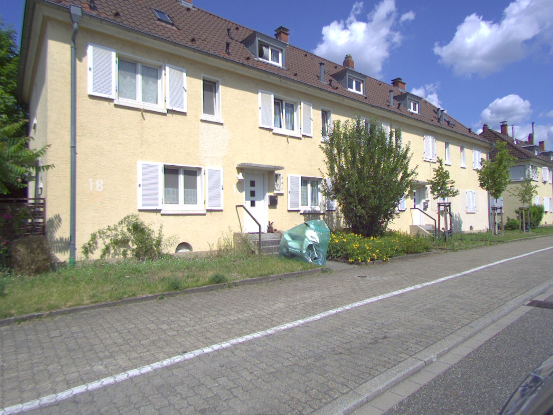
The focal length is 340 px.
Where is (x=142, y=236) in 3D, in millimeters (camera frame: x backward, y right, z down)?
(-9489, -3751, 765)

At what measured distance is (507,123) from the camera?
1511 inches

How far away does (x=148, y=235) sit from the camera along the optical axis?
932 cm

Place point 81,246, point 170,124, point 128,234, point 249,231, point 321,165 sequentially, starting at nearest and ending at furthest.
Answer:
point 81,246 → point 128,234 → point 170,124 → point 249,231 → point 321,165

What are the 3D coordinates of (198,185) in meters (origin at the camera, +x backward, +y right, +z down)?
(-10.98, -2.50, -0.67)

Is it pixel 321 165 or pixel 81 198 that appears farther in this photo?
pixel 321 165

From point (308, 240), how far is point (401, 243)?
365 cm

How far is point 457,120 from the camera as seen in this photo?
25.9m

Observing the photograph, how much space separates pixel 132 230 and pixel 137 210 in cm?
57

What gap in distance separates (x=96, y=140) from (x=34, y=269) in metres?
3.43

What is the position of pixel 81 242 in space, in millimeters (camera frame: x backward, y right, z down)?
(-8629, -4998, 871)

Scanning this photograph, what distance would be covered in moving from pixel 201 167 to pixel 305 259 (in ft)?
14.3

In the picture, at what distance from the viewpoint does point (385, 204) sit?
10971mm

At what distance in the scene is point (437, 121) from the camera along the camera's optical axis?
21.8 m

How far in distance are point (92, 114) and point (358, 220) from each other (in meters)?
8.54

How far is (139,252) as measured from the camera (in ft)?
31.2

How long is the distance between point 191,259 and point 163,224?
5.18ft

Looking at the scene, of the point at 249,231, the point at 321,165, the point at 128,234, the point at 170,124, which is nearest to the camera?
the point at 128,234

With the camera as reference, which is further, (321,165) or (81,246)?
(321,165)

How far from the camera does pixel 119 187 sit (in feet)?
30.3

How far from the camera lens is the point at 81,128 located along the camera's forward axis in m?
8.71

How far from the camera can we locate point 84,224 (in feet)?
28.5

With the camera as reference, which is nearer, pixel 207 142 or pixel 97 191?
pixel 97 191
